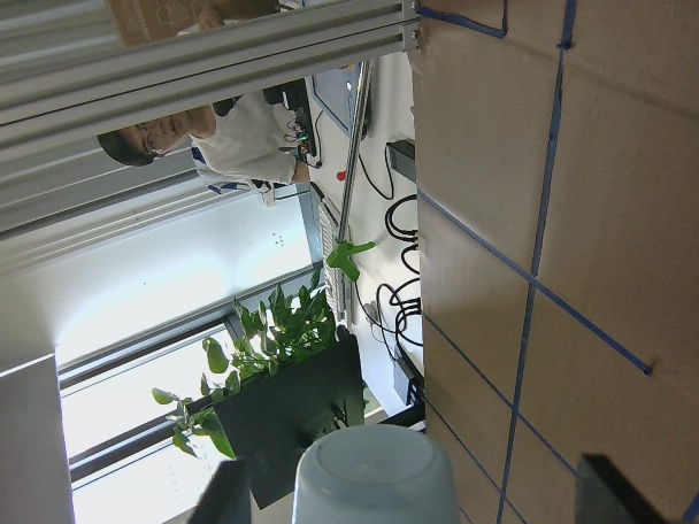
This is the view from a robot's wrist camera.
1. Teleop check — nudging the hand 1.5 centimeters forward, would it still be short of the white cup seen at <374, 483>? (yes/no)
yes
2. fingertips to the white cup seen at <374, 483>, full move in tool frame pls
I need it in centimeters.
left by 1.0 centimeters, down by 2.3 centimeters, forward by 3.4 centimeters
